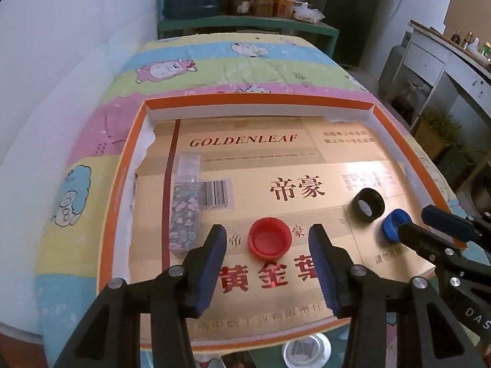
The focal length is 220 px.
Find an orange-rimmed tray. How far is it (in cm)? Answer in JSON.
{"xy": [118, 174], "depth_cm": 13.7}
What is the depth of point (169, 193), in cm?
16.4
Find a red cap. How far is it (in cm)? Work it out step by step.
Position in the image: (270, 238)
Endpoints: (264, 261), (275, 217)
Size in the image = sqrt((275 - 264)^2 + (261 - 217)^2) = 45 px
Real size ≈ 3.2 cm
Depth = focal length * real size / size in the image = 220 * 3.2 / 45 = 15.6 cm
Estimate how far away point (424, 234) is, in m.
0.120
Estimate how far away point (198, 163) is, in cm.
16.3
